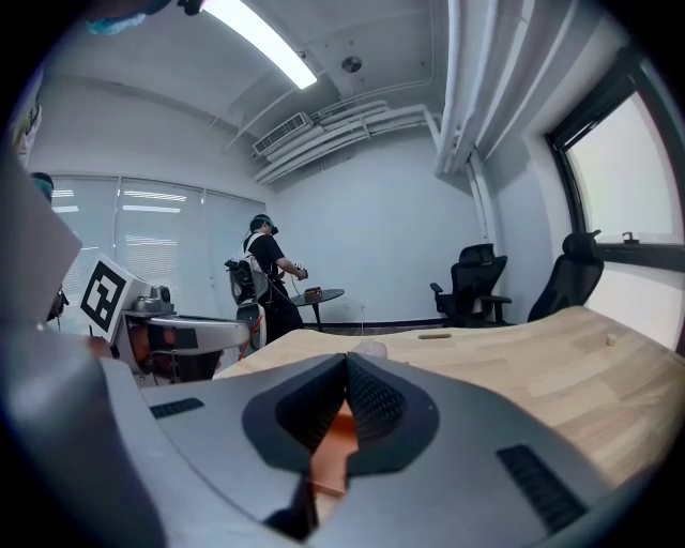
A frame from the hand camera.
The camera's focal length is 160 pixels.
Input: Depth check: which is nearer the camera, the surface at column 345, row 320 or the surface at column 455, row 142? Answer in JSON.
Output: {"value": "surface at column 455, row 142"}
Input: Depth check: which is nearer the camera, the surface at column 318, row 334 or the surface at column 307, row 173? Answer in JSON.
Output: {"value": "surface at column 318, row 334"}
Input: Depth check: which is nearer the camera, the surface at column 352, row 343 or the surface at column 386, row 162? Answer in JSON.
Output: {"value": "surface at column 352, row 343"}
Input: What's the depth of the surface at column 377, row 177 in this frame? Report lengths in m. Answer in JSON.
Output: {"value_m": 2.05}
Input: Judging from the image, how far is the surface at column 352, row 343 from the surface at column 345, row 320? Report lengths in m. Answer in JSON.
Output: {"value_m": 1.93}
